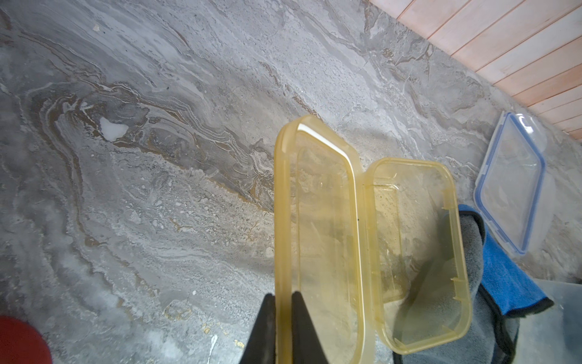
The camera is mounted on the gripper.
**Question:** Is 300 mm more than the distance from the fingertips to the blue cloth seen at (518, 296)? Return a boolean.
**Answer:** False

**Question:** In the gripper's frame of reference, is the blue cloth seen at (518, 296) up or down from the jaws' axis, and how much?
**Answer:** 167 mm down

